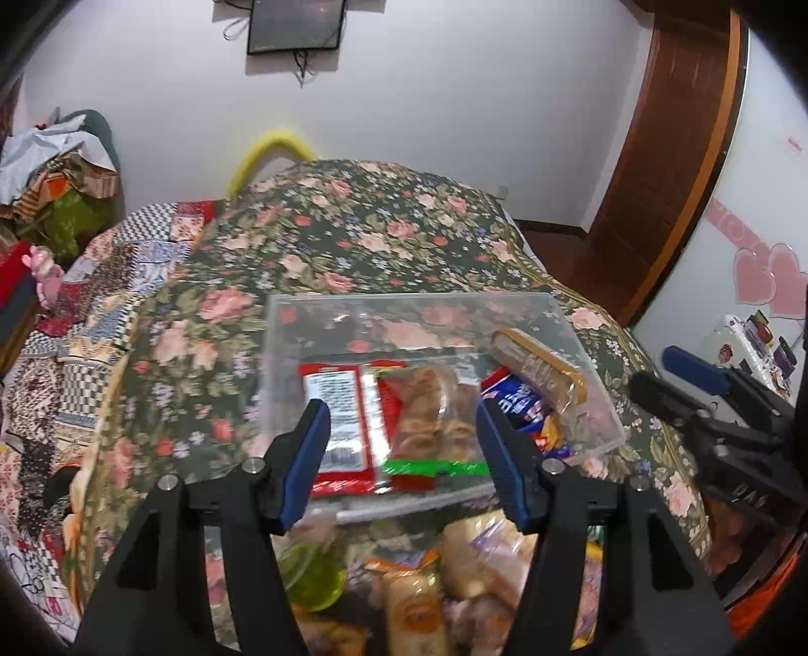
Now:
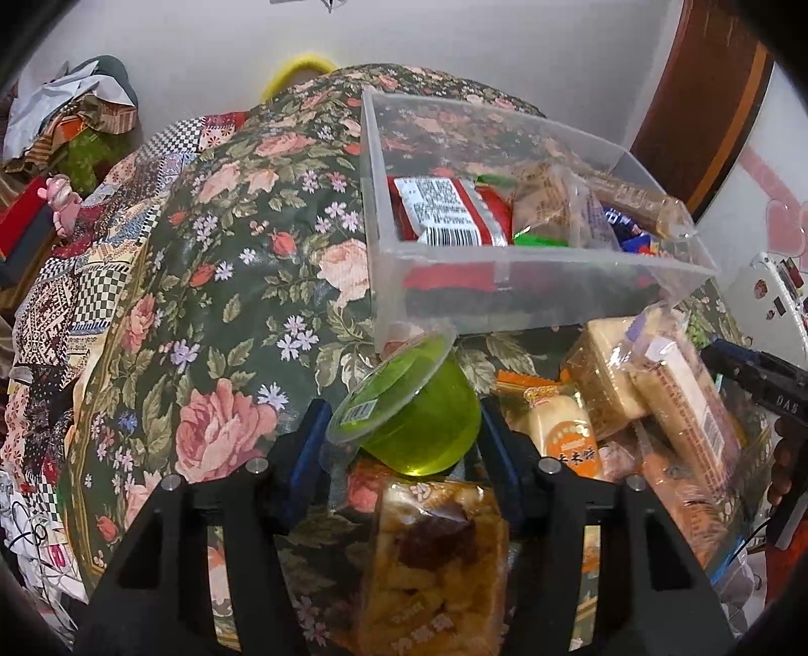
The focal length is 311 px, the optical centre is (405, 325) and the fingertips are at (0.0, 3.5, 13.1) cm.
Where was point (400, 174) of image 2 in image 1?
[315, 359]
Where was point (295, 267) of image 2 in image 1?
[231, 452]
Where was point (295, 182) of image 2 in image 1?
[229, 365]
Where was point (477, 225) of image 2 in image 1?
[362, 436]
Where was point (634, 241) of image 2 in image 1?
[526, 429]
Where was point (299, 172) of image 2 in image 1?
[232, 352]
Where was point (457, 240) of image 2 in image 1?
[341, 459]
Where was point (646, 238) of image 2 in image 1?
[539, 424]
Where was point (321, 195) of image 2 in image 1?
[251, 381]
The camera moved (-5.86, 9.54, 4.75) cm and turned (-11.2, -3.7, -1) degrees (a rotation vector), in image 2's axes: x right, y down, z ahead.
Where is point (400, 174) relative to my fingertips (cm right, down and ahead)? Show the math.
Same point in image 1: (315, 359)
Lens distortion: too large to triangulate
Depth ≈ 23.9 cm
Right of the camera ≈ -0.4 cm
Down from the camera ≈ -12.7 cm
Offset = (right, down, depth) - fingertips = (-0.4, -12.7, 23.9) - (0.0, 3.5, 13.1) = (-0.4, -16.2, 10.8) cm
Would the fingertips close on that exact spot? no
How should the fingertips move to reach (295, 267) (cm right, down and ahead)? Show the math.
Same point in image 1: (231, 452)
Lens distortion: too large to triangulate
Depth ≈ 18.4 cm
Right of the camera ≈ -6.9 cm
Down from the camera ≈ -3.7 cm
Offset = (right, down, depth) - fingertips = (-6.9, -3.7, 18.4) - (0.0, 3.5, 13.1) = (-6.9, -7.2, 5.3) cm
Would the fingertips close on that exact spot? no
